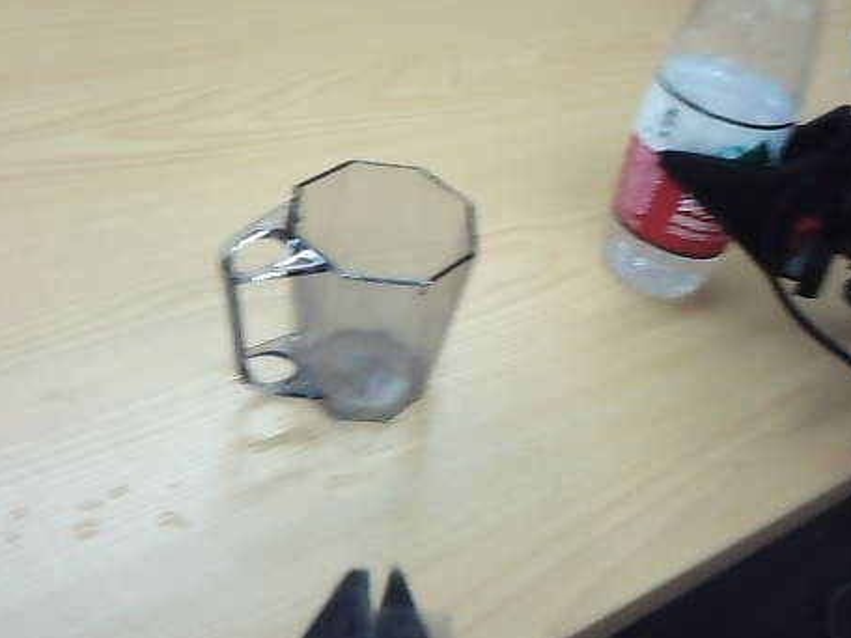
lateral correction for the bottle at <726, 90> - 13.5 cm to the right.
the mug at <377, 235> fingertip range - 30.5 cm.
the bottle at <726, 90> depth (from camera) - 40.8 cm.
